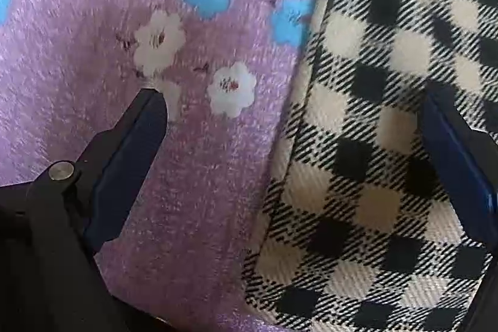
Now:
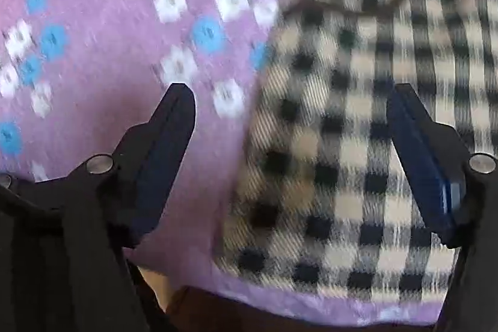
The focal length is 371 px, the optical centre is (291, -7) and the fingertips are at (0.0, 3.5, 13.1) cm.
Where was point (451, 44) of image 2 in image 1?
out of view
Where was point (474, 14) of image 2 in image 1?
out of view
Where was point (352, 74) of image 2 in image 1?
[453, 28]
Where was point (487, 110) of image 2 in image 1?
out of view
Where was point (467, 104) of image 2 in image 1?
out of view
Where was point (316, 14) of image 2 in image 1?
out of view
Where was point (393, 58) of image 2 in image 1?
out of view
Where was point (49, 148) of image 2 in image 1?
out of view
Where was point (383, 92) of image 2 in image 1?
[490, 58]
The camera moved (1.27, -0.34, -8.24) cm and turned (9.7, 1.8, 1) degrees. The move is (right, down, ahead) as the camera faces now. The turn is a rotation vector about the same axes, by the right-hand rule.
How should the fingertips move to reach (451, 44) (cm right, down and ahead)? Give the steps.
In image 1: out of view, so can't triangulate
Estimated depth ≈ 22.7 cm
Right of the camera ≈ 10.6 cm
Down from the camera ≈ 3.4 cm
Offset = (right, down, depth) − fingertips = (10.6, 3.4, 22.7) − (0.0, 3.5, 13.1) = (10.6, -0.1, 9.6) cm
Between the fingers? no
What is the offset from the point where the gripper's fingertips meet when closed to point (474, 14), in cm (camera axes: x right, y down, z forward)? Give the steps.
In image 1: out of view, so can't triangulate
Estimated depth ≈ 24.1 cm
Right of the camera ≈ 13.0 cm
Down from the camera ≈ 1.5 cm
Offset = (right, down, depth) − fingertips = (13.0, 1.5, 24.1) − (0.0, 3.5, 13.1) = (13.0, -2.0, 11.0) cm
Between the fingers? no
